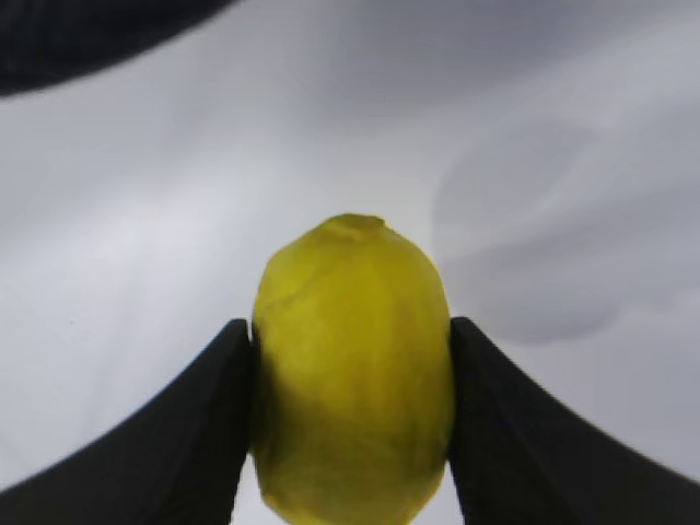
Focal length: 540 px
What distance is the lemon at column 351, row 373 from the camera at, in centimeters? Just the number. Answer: 10
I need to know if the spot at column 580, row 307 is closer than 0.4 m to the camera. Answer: Yes
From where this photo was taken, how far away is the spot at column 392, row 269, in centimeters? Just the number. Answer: 11
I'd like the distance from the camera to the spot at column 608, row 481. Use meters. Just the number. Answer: 0.06
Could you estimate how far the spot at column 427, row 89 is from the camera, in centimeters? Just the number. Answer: 16
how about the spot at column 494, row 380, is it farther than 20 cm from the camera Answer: No
